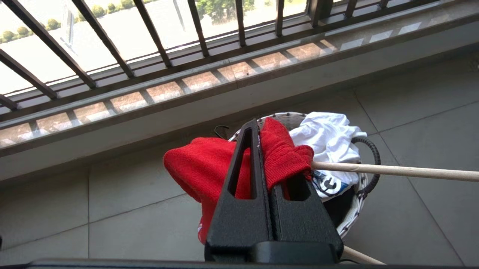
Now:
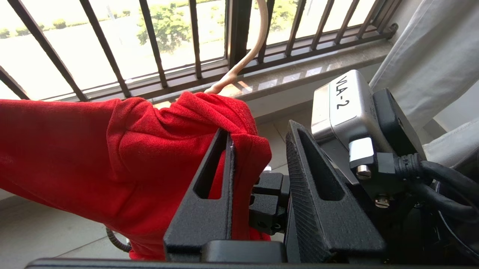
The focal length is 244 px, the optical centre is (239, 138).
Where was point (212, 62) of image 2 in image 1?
[293, 19]
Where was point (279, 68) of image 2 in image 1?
[369, 24]
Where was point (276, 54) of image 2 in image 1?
[369, 6]
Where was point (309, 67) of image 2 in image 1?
[408, 22]
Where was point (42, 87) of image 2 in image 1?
[131, 46]
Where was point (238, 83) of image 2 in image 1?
[321, 41]
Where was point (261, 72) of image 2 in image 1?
[348, 30]
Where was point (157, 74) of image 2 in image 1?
[236, 32]
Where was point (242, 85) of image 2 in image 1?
[325, 44]
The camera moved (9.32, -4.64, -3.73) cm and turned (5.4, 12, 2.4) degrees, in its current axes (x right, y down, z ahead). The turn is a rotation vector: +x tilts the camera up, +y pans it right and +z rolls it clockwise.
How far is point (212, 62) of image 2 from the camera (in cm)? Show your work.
Match in image 1: (293, 19)
Lens distortion: small
With the camera's turn undone = (293, 19) rotated by (-5.4, -12, -2.4) degrees = (236, 48)
Shift in x = 236 - 212 = 24 px
Pixels from centre = 236 - 239 = -3 px
Depth = (focal length * move right - pixels from centre * move ahead) / shift = (244 * 9.32 - (-3) * (-3.73)) / 24 = (2274.08 - 11.19) / 24 = 2262.89 / 24 = 94.3 cm
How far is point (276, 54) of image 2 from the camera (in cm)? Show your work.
Match in image 1: (369, 6)
Lens distortion: small
With the camera's turn undone = (369, 6) rotated by (-5.4, -12, -2.4) degrees = (301, 40)
Shift in x = 301 - 276 = 25 px
Pixels from centre = 301 - 239 = 62 px
Depth = (focal length * move right - pixels from centre * move ahead) / shift = (244 * 9.32 - 62 * (-3.73)) / 25 = (2274.08 - (-231.26)) / 25 = 2505.34 / 25 = 100.2 cm
